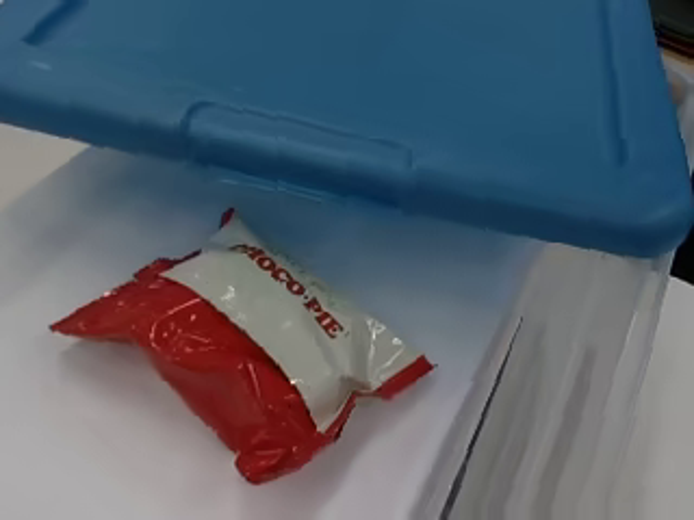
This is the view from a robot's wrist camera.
how far between the spot at x=638, y=356 and the spot at x=660, y=453
Give it in centimetres.
7.0 cm
How far off is the spot at x=617, y=382 from whoever took this picture (centimetres)?
44.6 cm
The spot at x=640, y=477 — depth (centimetres)?
40.8 cm
What depth would a depth sensor at the camera report for the spot at x=662, y=341 (centimetres)?
47.7 cm
